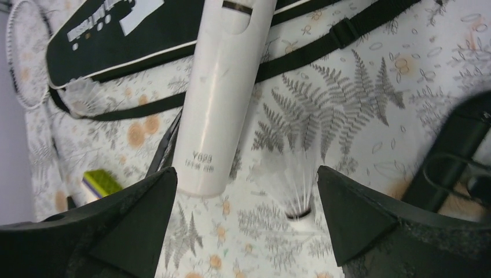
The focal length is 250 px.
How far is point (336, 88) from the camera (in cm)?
24.4
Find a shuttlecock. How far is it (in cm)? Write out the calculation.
Location: (84, 98)
Opposite edges: (77, 79), (89, 115)
Span in pixels = sqrt((89 - 77)**2 + (115 - 79)**2) = 38 px
True span ~ 6.2 cm
Distance = focal length * true span / span in pixels = 250 * 6.2 / 38 = 40.8 cm
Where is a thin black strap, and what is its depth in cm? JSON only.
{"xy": [347, 31], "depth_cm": 23.0}
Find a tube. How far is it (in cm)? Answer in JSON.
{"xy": [235, 21], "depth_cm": 21.0}
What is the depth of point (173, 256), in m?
0.361
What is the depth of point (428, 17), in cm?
20.6
